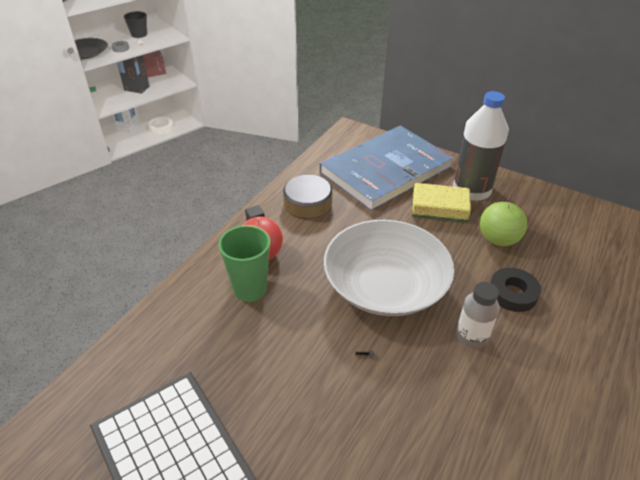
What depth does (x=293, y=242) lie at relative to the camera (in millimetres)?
900

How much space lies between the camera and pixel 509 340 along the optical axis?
2.497 feet

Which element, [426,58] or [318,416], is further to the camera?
[426,58]

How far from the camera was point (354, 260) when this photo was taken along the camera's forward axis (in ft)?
2.812

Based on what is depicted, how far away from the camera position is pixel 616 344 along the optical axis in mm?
757

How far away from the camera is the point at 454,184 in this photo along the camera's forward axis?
99.9 cm

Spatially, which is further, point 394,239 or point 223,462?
point 394,239

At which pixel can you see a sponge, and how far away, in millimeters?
(441, 203), 930 millimeters

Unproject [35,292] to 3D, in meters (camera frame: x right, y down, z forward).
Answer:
(-0.913, 0.168, 1.779)

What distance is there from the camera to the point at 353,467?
631mm

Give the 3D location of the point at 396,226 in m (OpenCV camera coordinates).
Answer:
(0.120, -0.021, 0.870)

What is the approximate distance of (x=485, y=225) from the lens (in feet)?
2.864

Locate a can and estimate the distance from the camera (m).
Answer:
(307, 196), 0.931 m

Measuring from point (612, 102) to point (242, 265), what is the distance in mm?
827

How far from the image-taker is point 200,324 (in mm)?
778

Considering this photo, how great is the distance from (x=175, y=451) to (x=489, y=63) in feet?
3.211

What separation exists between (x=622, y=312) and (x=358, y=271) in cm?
38.4

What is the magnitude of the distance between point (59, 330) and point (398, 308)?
49.90 inches

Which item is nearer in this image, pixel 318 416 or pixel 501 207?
pixel 318 416
